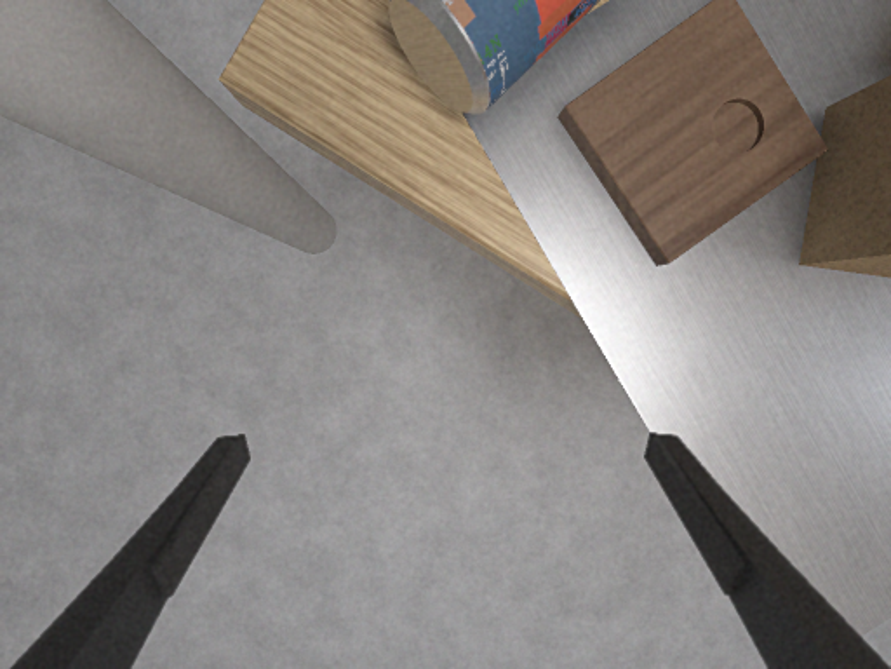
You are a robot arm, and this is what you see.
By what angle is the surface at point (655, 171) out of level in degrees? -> 0
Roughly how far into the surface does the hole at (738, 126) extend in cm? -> 0.3
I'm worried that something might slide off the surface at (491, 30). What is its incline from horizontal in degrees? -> 34
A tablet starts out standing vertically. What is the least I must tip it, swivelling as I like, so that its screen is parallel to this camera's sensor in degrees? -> 86
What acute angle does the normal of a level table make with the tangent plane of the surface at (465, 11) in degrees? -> 76
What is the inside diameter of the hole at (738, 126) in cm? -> 2.2
